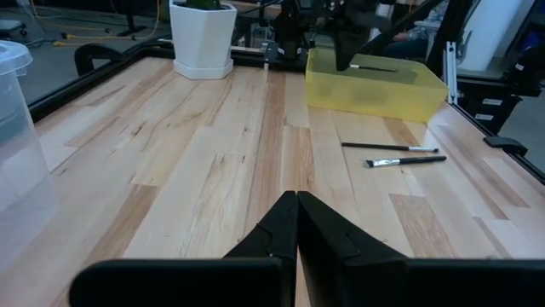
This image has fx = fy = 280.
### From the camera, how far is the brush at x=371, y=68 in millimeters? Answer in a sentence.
The camera is 617 millimetres from the brush at x=371, y=68.

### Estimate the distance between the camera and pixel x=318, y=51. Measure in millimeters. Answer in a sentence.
I'd estimate 610 millimetres.

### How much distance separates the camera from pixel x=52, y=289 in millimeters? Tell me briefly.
About 208 millimetres.

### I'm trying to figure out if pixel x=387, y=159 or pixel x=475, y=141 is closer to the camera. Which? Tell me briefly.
Looks like pixel x=387, y=159.

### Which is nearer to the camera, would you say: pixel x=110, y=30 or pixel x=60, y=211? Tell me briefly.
pixel x=60, y=211

